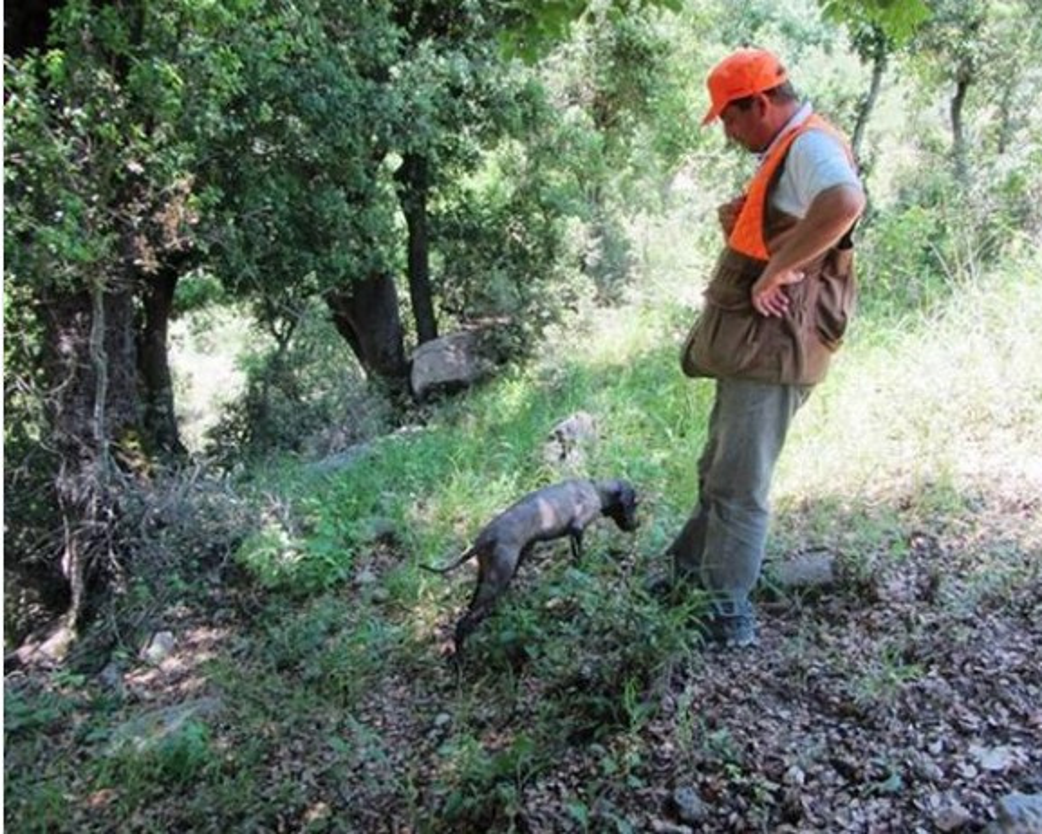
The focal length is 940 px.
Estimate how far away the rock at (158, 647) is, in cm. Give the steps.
Opposite edges: (171, 631), (147, 663)
Physical span ≈ 18.2 cm
Span in pixels = √((171 - 147)² + (663 - 631)²) = 40 px
Distance = focal length × physical span / span in pixels = 940 × 18.2 / 40 = 427.7 cm
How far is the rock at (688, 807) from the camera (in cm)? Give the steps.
Opposite edges: (689, 786), (689, 824)
Physical span ≈ 9.4 cm
Span in pixels = 824 - 786 = 38 px
Distance = focal length × physical span / span in pixels = 940 × 9.4 / 38 = 232.5 cm
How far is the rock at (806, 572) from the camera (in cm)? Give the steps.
Opposite edges: (769, 575), (834, 565)
Physical span ≈ 23.5 cm
Span in pixels = √((834 - 769)² + (575 - 565)²) = 66 px
Distance = focal length × physical span / span in pixels = 940 × 23.5 / 66 = 334.7 cm
